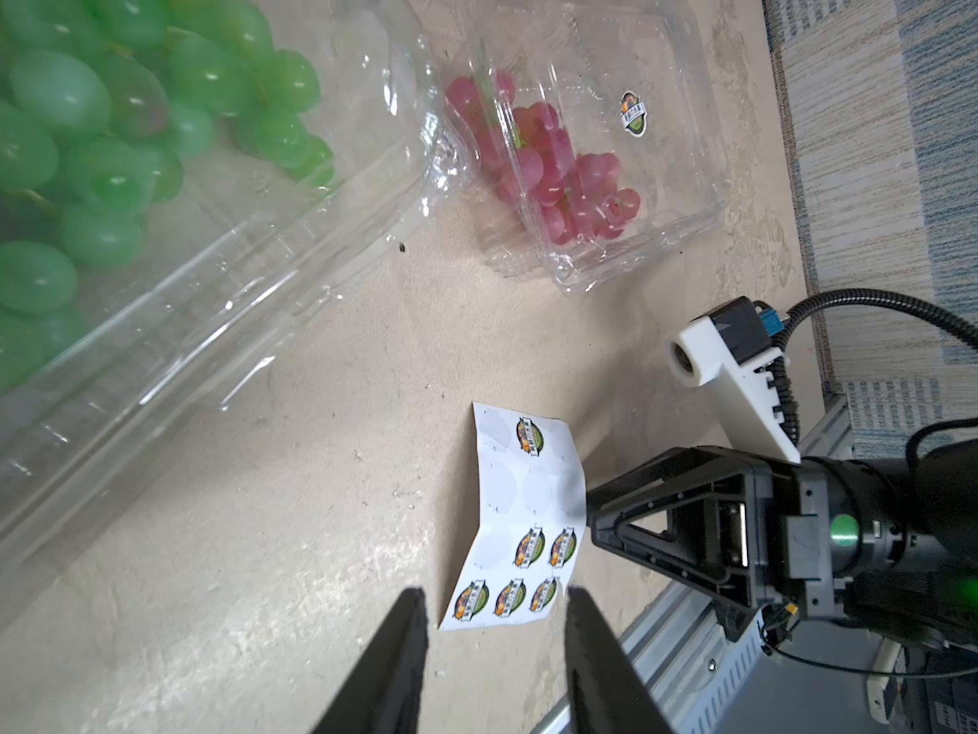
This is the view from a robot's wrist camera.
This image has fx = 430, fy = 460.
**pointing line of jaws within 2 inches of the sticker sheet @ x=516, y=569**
No.

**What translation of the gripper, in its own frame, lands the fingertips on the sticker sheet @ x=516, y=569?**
Right by 0.4 inches, down by 4.1 inches and forward by 3.7 inches.

